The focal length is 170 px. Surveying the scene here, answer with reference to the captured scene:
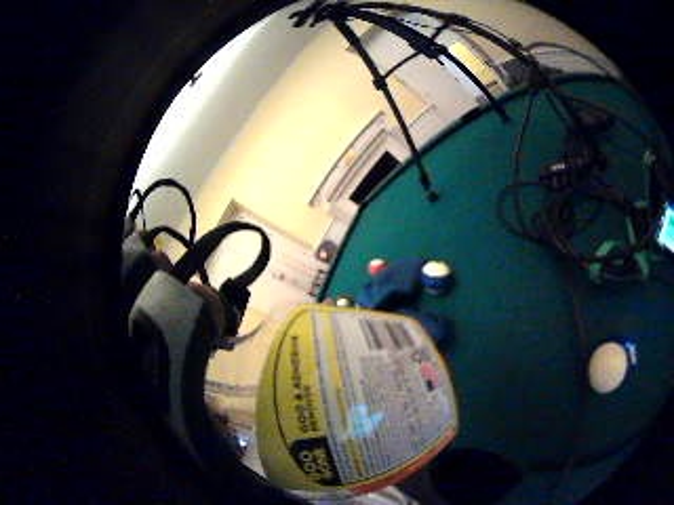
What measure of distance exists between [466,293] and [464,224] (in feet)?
0.521

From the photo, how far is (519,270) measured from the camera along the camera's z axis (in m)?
0.209

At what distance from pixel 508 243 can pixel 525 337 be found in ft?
0.501

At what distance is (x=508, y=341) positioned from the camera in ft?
0.563

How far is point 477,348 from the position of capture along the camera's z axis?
0.202 meters

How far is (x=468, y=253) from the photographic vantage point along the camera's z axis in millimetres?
305

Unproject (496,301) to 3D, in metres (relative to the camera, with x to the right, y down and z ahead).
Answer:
(0.145, 0.068, 0.216)

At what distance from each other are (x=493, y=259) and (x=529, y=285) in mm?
78

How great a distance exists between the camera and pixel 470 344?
0.214 m

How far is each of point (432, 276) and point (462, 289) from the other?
56 mm

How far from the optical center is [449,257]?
0.338 metres

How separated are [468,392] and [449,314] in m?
0.133

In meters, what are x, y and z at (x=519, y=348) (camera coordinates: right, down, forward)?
(0.154, 0.116, 0.156)

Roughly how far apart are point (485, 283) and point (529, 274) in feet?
0.239

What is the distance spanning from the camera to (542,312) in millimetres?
154

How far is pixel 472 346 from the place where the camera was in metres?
0.209

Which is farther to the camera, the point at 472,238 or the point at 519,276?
the point at 472,238

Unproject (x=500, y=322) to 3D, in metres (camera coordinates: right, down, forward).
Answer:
(0.143, 0.093, 0.195)

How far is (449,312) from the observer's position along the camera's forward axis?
10.74 inches
